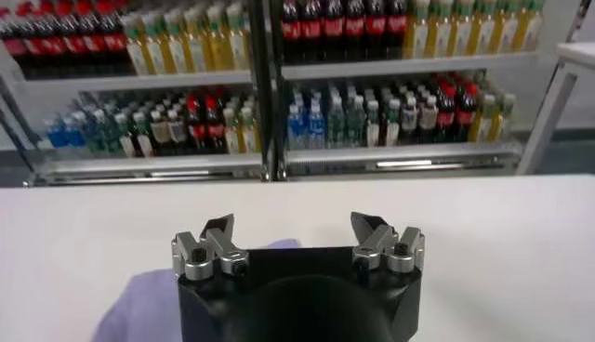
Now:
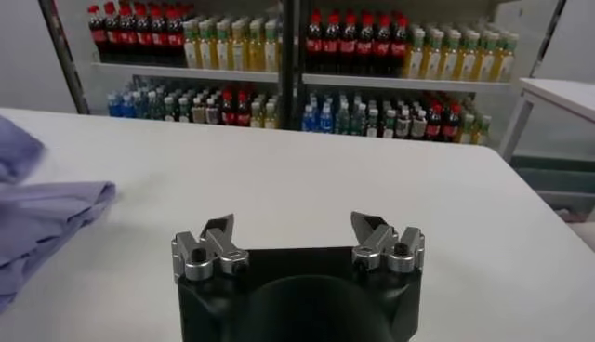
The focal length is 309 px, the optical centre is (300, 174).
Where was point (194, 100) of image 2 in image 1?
[153, 115]
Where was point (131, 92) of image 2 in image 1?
[73, 113]
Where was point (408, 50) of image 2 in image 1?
[410, 24]
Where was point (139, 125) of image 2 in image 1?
[19, 203]
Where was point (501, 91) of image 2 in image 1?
[527, 63]
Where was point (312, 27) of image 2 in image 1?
[287, 7]
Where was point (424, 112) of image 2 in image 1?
[434, 99]
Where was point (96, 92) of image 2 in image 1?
[30, 116]
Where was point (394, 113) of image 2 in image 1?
[398, 104]
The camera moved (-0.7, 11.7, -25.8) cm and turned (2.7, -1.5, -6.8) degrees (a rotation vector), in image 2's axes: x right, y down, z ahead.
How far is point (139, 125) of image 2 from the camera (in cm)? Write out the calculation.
Same point in image 1: (19, 203)
Lens distortion: small
Without the rotation = (19, 203) rotated by (-2.7, 1.5, 6.8) degrees = (30, 184)
Shift in x = 30 − 139 = -109 px
Pixels from centre = 30 − 300 = -270 px
Depth = (focal length × move right − pixels from centre × move ahead) ÷ shift = (309 × (-0.7) − (-270) × (-25.8)) ÷ (-109) = (-216.3 − 6966) ÷ (-109) = -7182.3 ÷ (-109) = 65.9 cm
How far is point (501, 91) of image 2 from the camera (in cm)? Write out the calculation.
Same point in image 1: (527, 63)
Lens distortion: small
Without the rotation = (527, 63) rotated by (-2.7, 1.5, 6.8) degrees = (547, 105)
Shift in x = 547 − 501 = 46 px
Pixels from centre = 547 − 300 = 247 px
Depth = (focal length × move right − pixels from centre × move ahead) ÷ shift = (309 × (-0.7) − 247 × (-25.8)) ÷ 46 = (-216.3 − (-6372.6)) ÷ 46 = 6156.3 ÷ 46 = 133.8 cm
